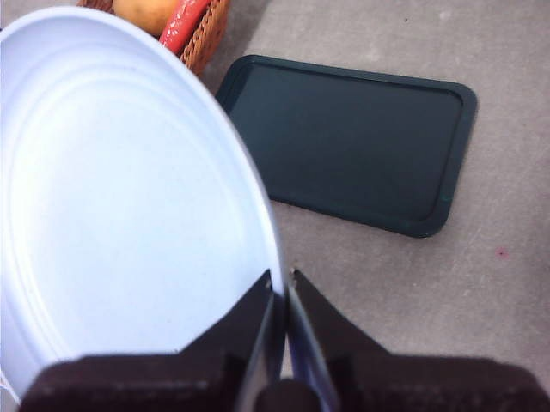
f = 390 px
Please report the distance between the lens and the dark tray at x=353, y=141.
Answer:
About 0.388 m.
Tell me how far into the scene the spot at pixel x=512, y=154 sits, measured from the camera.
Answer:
About 0.352 m.
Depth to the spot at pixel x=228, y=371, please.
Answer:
About 0.062 m.
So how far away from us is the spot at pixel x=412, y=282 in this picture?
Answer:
About 0.329 m.
